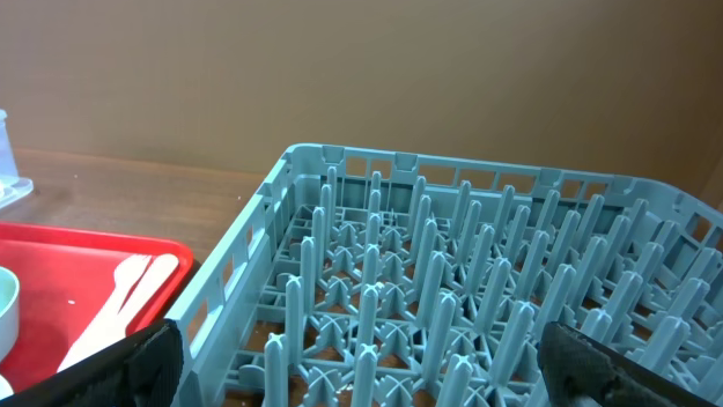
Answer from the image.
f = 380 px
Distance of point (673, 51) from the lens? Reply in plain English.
The camera is 20.1 inches from point (673, 51).

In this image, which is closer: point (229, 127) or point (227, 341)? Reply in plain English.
Point (227, 341).

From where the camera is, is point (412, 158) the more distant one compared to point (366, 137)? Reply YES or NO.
NO

